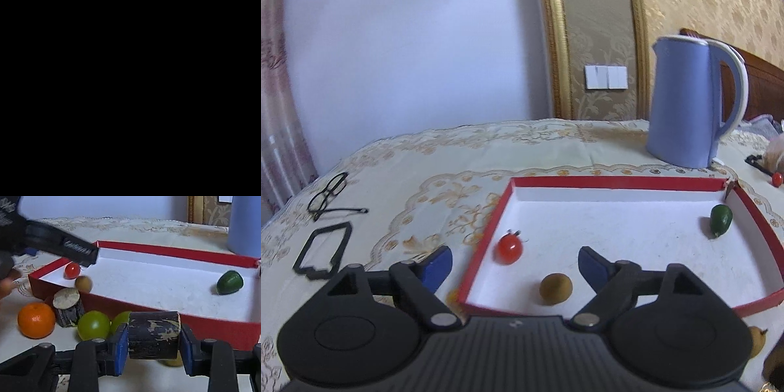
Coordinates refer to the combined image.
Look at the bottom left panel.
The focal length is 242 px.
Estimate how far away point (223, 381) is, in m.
0.065
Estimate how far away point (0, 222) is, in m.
0.146
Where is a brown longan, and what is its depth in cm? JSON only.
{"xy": [83, 283], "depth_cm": 31.8}
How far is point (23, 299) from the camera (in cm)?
32.2
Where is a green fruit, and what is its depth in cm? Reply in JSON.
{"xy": [229, 283], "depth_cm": 31.8}
